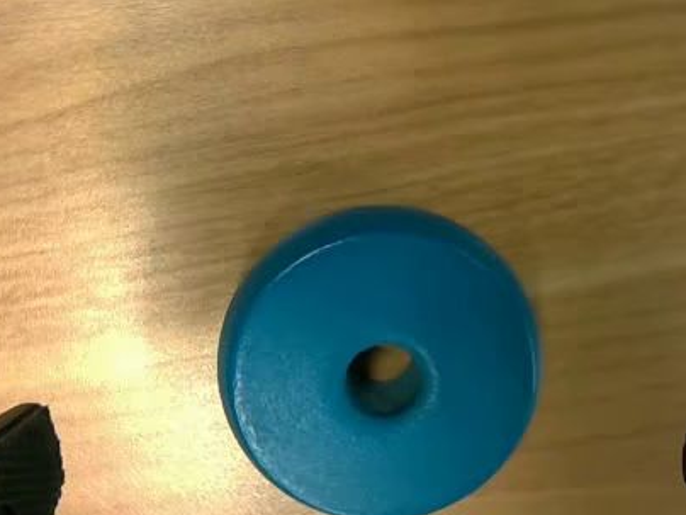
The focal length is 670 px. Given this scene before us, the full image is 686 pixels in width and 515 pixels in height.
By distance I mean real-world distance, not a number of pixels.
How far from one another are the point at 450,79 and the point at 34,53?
0.283ft

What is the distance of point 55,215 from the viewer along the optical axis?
0.144 metres

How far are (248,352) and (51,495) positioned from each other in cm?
5.3

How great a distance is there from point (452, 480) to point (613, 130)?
0.083m

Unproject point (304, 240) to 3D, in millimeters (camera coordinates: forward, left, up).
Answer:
(131, 7, 3)

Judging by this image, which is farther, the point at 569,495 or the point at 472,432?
the point at 569,495

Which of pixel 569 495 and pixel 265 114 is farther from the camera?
pixel 569 495

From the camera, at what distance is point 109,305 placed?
14.9cm

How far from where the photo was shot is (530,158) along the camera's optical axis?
0.144 metres

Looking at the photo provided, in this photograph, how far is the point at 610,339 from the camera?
155 millimetres

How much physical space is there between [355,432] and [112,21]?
9.7 centimetres

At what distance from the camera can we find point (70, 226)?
0.145 metres

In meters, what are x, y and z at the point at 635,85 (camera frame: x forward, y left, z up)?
(0.140, -0.064, 0.037)

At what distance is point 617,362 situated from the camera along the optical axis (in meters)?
0.157

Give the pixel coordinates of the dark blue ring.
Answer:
(284, 369)

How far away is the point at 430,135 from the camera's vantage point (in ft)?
0.465

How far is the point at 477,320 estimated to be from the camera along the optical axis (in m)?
0.132
